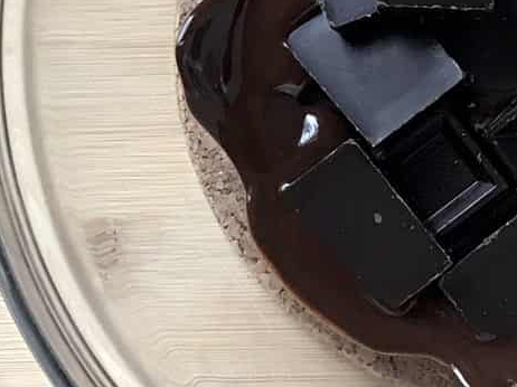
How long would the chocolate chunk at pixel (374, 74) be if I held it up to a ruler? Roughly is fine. about 31 millimetres
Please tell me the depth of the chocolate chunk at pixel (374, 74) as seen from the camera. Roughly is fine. about 398 millimetres
